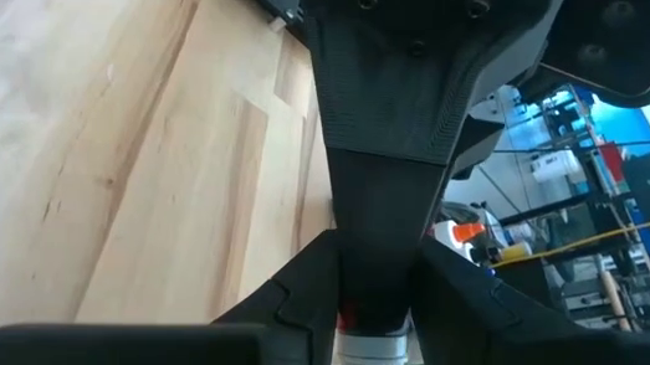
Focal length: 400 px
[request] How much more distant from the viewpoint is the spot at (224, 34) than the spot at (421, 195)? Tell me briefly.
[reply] 27.1 cm more distance.
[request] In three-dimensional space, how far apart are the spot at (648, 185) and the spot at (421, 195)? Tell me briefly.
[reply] Close to 301.9 cm.
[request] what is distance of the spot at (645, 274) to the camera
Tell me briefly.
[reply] It's about 254.1 cm away.
